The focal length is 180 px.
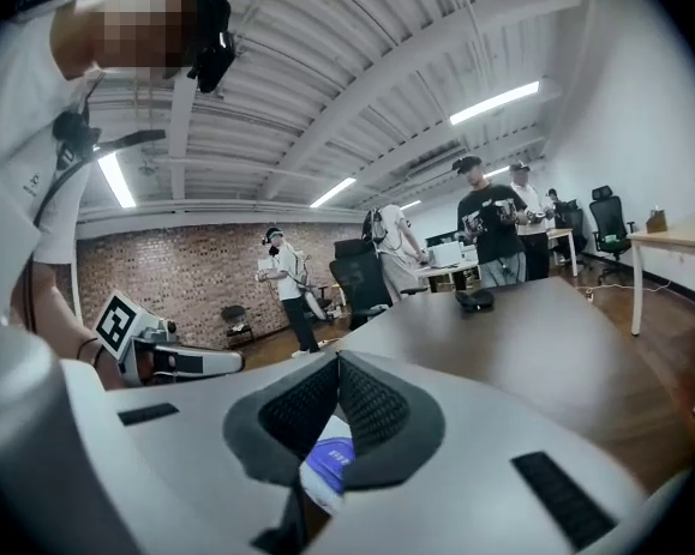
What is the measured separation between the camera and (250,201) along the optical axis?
2.883m

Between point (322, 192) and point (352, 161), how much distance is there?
1243 mm

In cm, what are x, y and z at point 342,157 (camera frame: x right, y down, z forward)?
(-6.4, -219.6, 291.1)

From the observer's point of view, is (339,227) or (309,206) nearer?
(309,206)

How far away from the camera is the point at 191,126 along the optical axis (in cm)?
124.0

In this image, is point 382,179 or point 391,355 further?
point 382,179

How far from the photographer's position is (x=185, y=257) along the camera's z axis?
2.457 meters

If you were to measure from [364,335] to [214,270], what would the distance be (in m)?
3.307

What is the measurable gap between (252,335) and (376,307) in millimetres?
2574

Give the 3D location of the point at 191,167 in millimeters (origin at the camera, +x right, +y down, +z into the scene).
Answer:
(-2347, -1641, 1881)

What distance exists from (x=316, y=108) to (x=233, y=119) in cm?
101.9

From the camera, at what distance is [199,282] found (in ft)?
8.587

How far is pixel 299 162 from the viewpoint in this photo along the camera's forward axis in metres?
2.302

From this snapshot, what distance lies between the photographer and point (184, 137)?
1.074m

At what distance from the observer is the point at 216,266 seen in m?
2.856

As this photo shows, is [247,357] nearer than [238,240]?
Yes

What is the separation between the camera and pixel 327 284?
4670 mm
